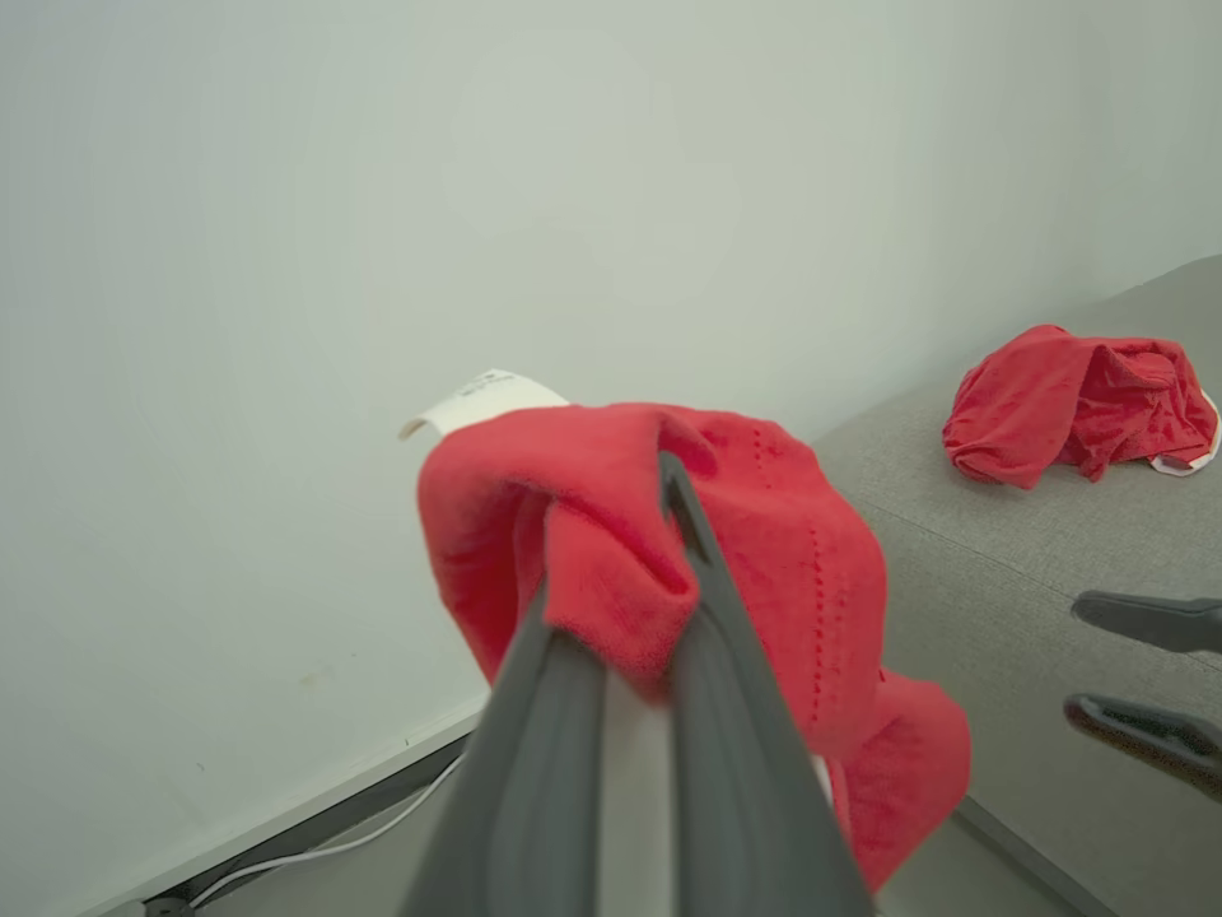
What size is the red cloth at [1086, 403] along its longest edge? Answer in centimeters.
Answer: 18.6 centimetres
